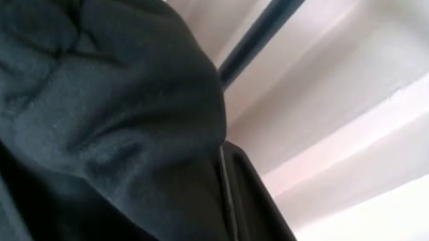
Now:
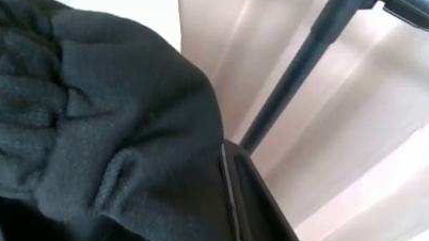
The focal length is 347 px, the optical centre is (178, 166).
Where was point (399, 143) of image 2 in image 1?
[379, 101]
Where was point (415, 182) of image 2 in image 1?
[386, 145]
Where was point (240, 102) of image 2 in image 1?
[217, 38]
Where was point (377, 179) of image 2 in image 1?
[348, 138]
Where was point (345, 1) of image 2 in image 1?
out of view
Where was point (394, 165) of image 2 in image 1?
[368, 125]
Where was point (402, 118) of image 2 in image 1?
[387, 74]
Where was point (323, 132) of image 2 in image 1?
[301, 82]
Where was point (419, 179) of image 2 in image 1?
[391, 141]
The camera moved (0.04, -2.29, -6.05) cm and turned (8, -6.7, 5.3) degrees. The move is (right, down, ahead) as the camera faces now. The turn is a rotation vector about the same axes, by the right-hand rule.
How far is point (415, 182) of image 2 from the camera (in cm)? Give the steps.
Match in image 1: (386, 145)
Lens distortion: too large to triangulate
Depth by eye ≈ 59.8 cm
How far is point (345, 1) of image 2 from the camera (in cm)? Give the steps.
Match in image 1: out of view, so can't triangulate
Depth by eye ≈ 25.8 cm
